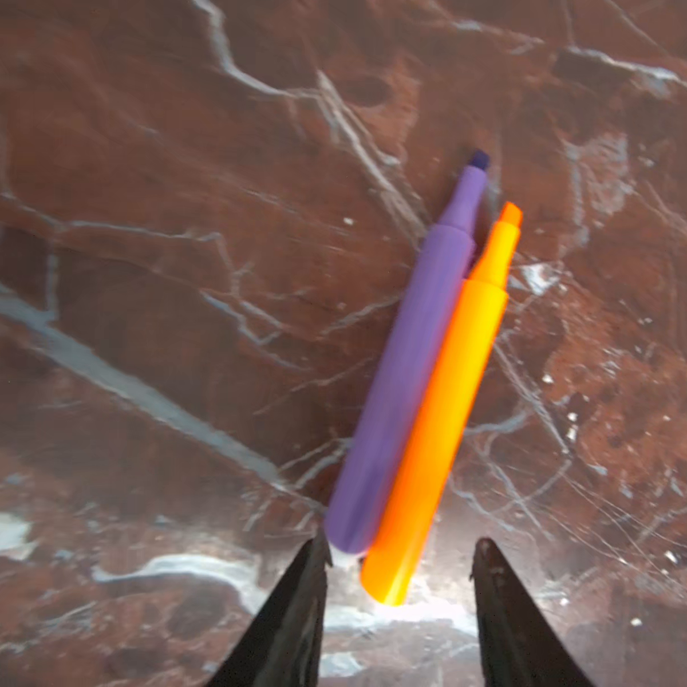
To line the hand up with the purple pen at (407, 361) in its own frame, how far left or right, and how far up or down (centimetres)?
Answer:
Right: 0.4 centimeters; up: 3.2 centimeters
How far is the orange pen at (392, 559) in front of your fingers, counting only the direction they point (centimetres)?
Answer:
Roughly 1.4 centimeters
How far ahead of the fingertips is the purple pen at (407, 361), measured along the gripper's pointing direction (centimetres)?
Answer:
Roughly 3.8 centimeters
